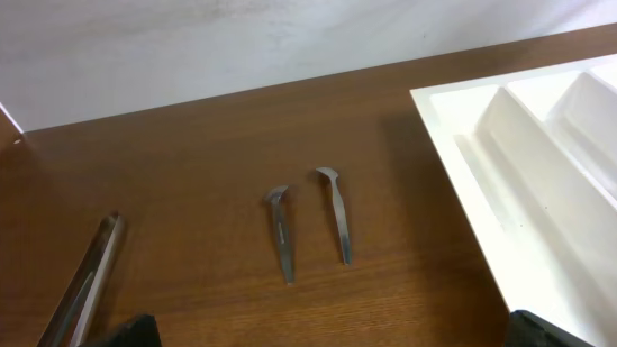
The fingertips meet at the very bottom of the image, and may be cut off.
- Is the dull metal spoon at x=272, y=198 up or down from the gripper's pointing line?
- In the tool frame, the vertical direction toward the dull metal spoon at x=272, y=198 is down.
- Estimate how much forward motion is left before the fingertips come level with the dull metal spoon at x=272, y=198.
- Projected onto the approach axis, the distance from the fingertips to the dull metal spoon at x=272, y=198 comes to 26.5 cm.
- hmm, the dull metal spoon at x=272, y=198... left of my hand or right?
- Compared with the jaws, the dull metal spoon at x=272, y=198 is off to the left.
